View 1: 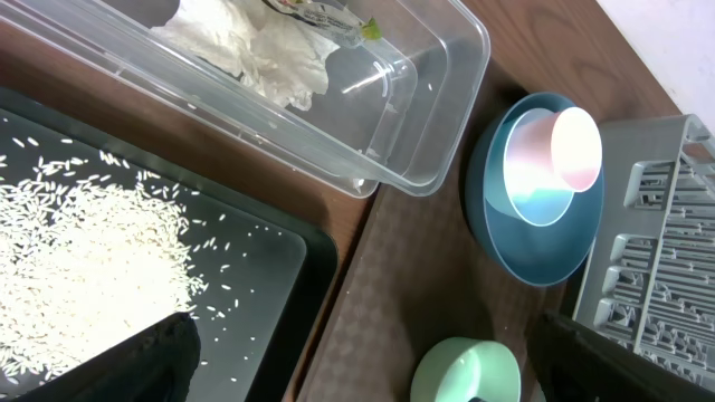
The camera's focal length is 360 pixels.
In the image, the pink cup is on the right.
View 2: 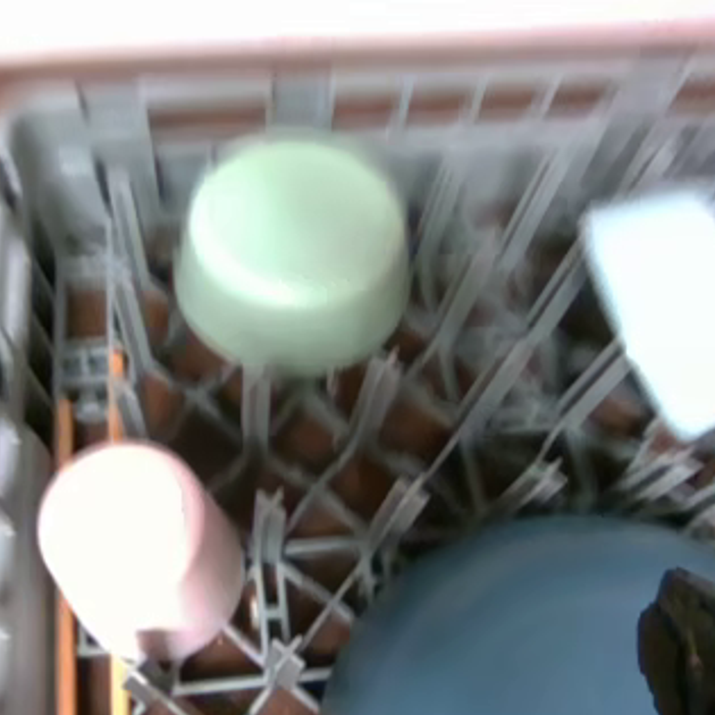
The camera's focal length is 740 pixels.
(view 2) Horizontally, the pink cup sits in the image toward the left.
